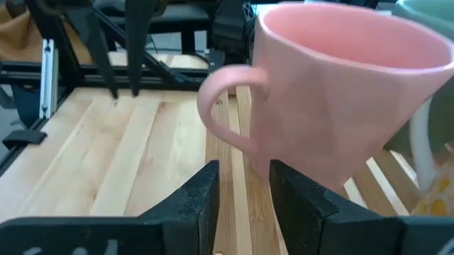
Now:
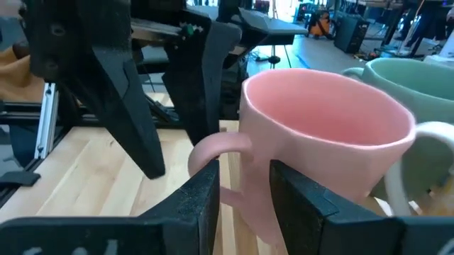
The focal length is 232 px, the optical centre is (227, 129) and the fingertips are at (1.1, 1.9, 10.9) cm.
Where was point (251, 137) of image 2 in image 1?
[267, 69]
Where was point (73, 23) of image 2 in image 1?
out of view
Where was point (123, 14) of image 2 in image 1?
out of view
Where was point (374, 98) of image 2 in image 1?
[409, 32]
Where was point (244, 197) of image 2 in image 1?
[255, 144]
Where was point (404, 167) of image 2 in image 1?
[432, 115]
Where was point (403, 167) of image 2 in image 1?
[431, 115]
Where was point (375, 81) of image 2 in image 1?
[410, 16]
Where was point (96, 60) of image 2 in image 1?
out of view
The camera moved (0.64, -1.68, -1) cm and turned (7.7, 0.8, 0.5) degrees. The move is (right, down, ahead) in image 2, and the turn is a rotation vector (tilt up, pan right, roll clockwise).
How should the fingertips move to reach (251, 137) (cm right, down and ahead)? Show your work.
Same point in image 1: (267, 69)
Lens distortion: small
Corrected for the turn = (267, 69) rotated by (-7.7, -0.8, -0.5) degrees = (262, 101)
Disparity in y = 101 - 137 = -36 px
Pixels from centre = 101 - 129 = -28 px
Depth = (focal length · move down - pixels from centre · move ahead) / disparity = (232 · (-1.68) - (-28) · (-1)) / (-36) = (-389.76 - 28) / (-36) = -417.76 / (-36) = 11.6 cm
Right of the camera = (x - centre x) · depth / focal length = (251 - 227) · 11.6 / 232 = 1.2 cm
Down from the camera = (y - centre y) · depth / focal length = (137 - 129) · 11.6 / 232 = 0.4 cm
Offset = (right, down, depth) - fingertips = (1.2, 0.4, 11.6) - (1.1, 1.9, 10.9) = (0.1, -1.5, 0.7) cm
Is that point where the fingertips would close? maybe
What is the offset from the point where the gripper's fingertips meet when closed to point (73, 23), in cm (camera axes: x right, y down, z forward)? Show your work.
Same point in image 1: out of view, so can't triangulate
Depth by eye ≈ 9.3 cm
Right of the camera = (x - centre x) · depth / focal length = (73 - 227) · 9.3 / 232 = -6.2 cm
Down from the camera = (y - centre y) · depth / focal length = (23 - 129) · 9.3 / 232 = -4.2 cm
Offset = (right, down, depth) - fingertips = (-6.2, -4.2, 9.3) - (1.1, 1.9, 10.9) = (-7.3, -6.1, -1.6) cm
Is that point where the fingertips would close? no
